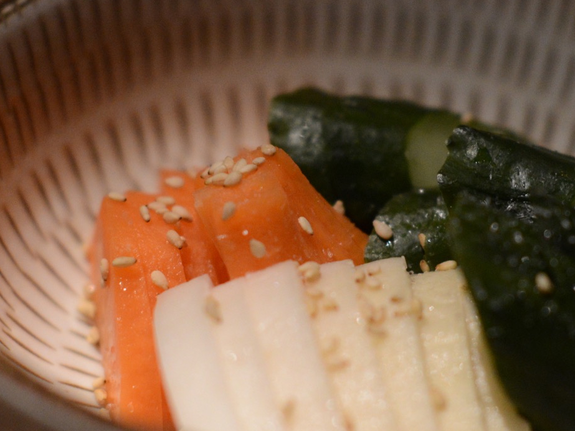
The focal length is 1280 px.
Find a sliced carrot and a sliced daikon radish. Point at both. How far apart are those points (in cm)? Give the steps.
Sliced carrot: pixel (131, 309), depth ~ 18.2 cm
Sliced daikon radish: pixel (400, 355), depth ~ 16.8 cm
Offset in the image plane ~ 3.8 cm
Depth offset = 18.2 - 16.8 = 1.4 cm
Total distance = sqrt(offset in the image plane**2 + depth offset**2) = sqrt(3.8**2 + 1.4**2) = 4.0 cm
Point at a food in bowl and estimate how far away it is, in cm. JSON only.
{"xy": [403, 293], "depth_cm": 17.5}
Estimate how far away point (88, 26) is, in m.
0.213
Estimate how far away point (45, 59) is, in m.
0.206
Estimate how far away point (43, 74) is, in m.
0.207
